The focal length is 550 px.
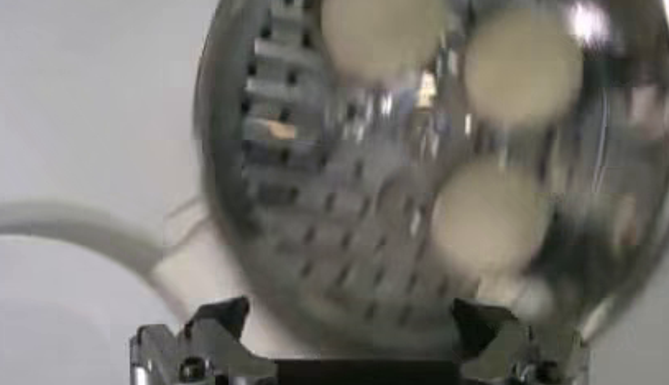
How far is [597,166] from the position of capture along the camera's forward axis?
34.9 centimetres

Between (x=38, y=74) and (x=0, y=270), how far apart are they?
154mm

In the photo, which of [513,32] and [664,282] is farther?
[664,282]

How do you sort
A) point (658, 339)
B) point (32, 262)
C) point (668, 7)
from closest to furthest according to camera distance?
1. point (668, 7)
2. point (32, 262)
3. point (658, 339)

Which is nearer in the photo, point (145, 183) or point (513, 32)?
point (513, 32)

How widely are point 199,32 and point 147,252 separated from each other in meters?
0.188

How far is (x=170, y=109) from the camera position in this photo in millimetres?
446

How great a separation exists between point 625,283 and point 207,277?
1.043 ft

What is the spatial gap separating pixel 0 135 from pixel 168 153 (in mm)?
126

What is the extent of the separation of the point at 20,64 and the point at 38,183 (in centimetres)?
9.2

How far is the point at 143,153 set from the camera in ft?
1.460

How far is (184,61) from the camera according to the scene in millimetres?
444

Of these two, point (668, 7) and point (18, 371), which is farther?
point (18, 371)

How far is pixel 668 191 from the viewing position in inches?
12.67

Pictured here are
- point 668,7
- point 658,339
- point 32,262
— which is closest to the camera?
point 668,7

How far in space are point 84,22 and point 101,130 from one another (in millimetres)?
85

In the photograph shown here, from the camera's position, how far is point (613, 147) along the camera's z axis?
34.4cm

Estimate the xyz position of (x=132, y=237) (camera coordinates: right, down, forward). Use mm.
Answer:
(-169, 38, 451)

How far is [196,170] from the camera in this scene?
458 millimetres

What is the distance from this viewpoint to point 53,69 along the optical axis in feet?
1.377

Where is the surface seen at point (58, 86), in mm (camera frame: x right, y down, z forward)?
(-217, -83, 422)

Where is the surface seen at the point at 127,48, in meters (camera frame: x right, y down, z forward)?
(-0.166, -0.115, 0.432)

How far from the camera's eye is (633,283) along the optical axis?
319 mm
